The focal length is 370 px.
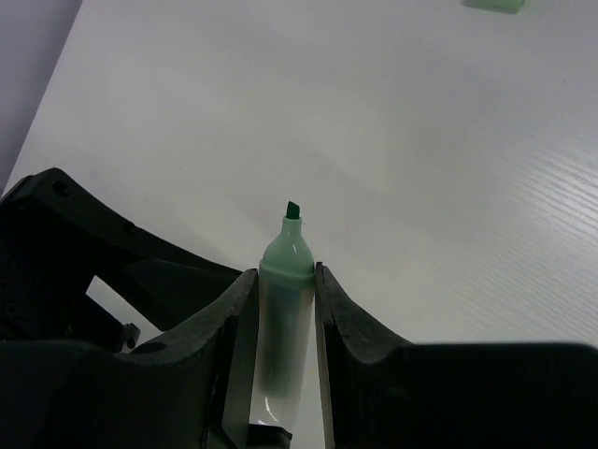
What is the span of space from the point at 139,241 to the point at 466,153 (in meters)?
0.223

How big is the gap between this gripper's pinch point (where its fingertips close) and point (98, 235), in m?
0.081

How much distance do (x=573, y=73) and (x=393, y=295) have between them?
19.0 cm

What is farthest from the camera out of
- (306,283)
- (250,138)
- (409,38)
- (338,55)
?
(250,138)

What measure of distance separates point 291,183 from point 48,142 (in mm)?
382

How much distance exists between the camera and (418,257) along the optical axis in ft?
0.900

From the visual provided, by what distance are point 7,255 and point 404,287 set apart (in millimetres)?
237

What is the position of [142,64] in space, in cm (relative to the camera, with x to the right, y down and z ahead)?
(-18.1, -18.7, 41.9)

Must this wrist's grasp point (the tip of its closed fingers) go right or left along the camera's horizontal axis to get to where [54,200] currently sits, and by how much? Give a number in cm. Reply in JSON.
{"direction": "left", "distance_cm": 9.4}

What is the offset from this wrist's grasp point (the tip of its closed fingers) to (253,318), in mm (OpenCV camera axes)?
(-10, 11, -28)

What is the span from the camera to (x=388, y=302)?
282mm

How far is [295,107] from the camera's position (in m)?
0.327

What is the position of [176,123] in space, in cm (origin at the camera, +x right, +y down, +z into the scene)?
(-13.2, -11.0, 39.0)

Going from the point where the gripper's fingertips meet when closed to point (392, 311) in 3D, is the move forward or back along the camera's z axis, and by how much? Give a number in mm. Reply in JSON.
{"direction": "forward", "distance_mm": 131}

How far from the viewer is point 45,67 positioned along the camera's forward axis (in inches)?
19.88

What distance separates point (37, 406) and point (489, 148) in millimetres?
283

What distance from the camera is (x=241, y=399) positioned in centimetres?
9.9

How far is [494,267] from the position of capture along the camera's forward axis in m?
0.252

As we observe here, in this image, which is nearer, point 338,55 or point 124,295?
point 124,295

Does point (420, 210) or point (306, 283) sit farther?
point (420, 210)

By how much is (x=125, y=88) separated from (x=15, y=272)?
0.354 meters

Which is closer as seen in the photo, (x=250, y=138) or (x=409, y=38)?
(x=409, y=38)

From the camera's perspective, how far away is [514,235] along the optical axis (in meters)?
0.247

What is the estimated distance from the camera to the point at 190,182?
377mm

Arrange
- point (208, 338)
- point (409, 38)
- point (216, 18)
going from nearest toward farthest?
point (208, 338)
point (409, 38)
point (216, 18)

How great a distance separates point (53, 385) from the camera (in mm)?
32

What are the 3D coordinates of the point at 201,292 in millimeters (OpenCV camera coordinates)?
(-47, 31, 173)
